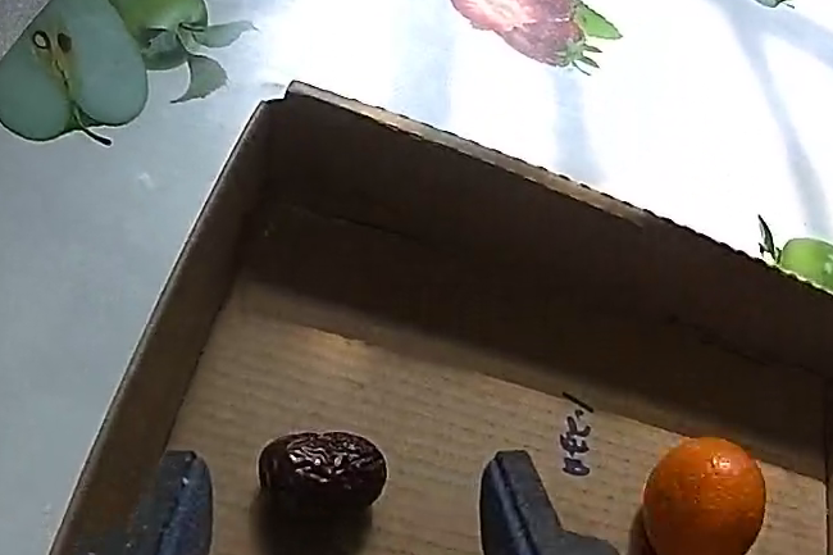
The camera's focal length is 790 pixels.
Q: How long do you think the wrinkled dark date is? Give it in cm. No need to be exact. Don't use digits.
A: three centimetres
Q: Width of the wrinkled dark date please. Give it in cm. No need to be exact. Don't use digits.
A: two centimetres
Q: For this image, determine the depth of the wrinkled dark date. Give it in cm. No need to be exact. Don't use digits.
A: sixteen centimetres
